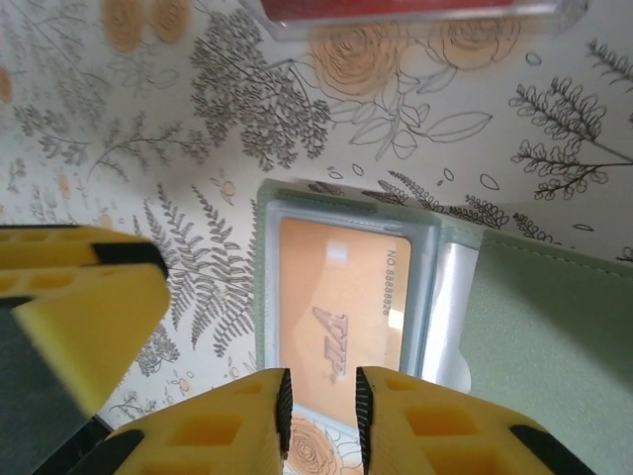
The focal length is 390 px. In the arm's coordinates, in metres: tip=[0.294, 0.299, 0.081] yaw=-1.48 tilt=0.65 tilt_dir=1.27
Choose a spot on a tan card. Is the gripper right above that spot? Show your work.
Tan card: pixel (343, 276)
Spot straight below the gripper: (411, 309)
Offset right in the picture ~ -0.026 m
Offset up in the picture ~ 0.009 m
Picture right, in the arm's axes = (cos(yaw), sin(yaw)) = (cos(-1.48), sin(-1.48)) = (0.091, -0.996)
Picture up, in the arm's axes = (-sin(yaw), cos(yaw)) = (0.996, 0.091)
Move = offset right * picture right + offset up * picture up = -0.026 * (0.091, -0.996) + 0.009 * (0.996, 0.091) = (0.007, 0.027) m
Target = tip + move = (0.294, 0.299) + (0.007, 0.027) = (0.301, 0.326) m
Length of the move = sqrt(0.007**2 + 0.027**2) = 0.028 m
Lined up (within 0.02 m)? 0.028 >= 0.02, so no
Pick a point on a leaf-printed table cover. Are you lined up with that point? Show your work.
Leaf-printed table cover: pixel (150, 113)
Spot straight below the gripper: (411, 309)
Offset right in the picture ~ -0.154 m
Offset up in the picture ~ 0.079 m
Picture right, in the arm's axes = (cos(yaw), sin(yaw)) = (cos(-1.48), sin(-1.48)) = (0.091, -0.996)
Picture up, in the arm's axes = (-sin(yaw), cos(yaw)) = (0.996, 0.091)
Move = offset right * picture right + offset up * picture up = -0.154 * (0.091, -0.996) + 0.079 * (0.996, 0.091) = (0.065, 0.161) m
Target = tip + move = (0.294, 0.299) + (0.065, 0.161) = (0.359, 0.460) m
Length of the move = sqrt(0.065**2 + 0.161**2) = 0.174 m
Lined up (within 0.02 m)? 0.174 >= 0.02, so no
